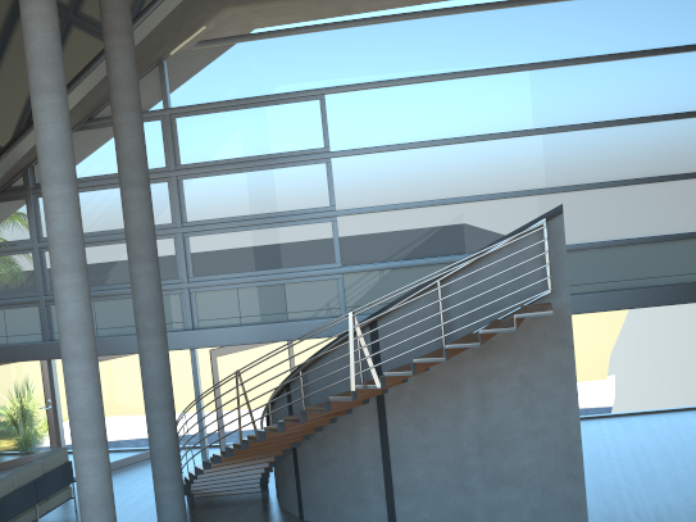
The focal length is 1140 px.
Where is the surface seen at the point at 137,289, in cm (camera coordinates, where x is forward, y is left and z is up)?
(1389, 259, -34)

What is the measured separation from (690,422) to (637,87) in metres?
5.32

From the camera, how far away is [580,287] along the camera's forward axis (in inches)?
693

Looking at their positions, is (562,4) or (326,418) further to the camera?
(562,4)

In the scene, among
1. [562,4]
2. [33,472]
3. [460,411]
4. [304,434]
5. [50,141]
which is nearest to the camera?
[50,141]

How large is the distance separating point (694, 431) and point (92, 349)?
10060 mm

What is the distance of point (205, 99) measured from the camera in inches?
700

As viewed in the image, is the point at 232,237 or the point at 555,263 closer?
the point at 555,263

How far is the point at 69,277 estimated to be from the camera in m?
11.6

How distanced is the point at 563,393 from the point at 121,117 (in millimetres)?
6160

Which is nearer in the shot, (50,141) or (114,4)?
(50,141)

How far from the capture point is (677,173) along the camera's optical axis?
57.6 ft

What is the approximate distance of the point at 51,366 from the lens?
1845cm

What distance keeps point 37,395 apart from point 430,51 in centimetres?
923

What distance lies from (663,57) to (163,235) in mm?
8018

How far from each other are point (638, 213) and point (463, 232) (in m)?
2.62

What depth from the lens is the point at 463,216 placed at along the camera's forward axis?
1756 centimetres

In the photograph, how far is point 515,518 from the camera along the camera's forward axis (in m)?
12.3

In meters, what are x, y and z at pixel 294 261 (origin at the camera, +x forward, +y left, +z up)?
(17.71, 0.84, 0.00)

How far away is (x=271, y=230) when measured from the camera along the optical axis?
17.7 metres

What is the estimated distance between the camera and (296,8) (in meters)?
18.1

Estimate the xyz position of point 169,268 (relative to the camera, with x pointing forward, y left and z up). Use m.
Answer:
(18.00, 2.84, -0.12)

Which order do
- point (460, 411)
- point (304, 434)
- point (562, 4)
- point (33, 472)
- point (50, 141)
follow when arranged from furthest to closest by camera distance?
point (562, 4) > point (33, 472) > point (304, 434) > point (460, 411) > point (50, 141)
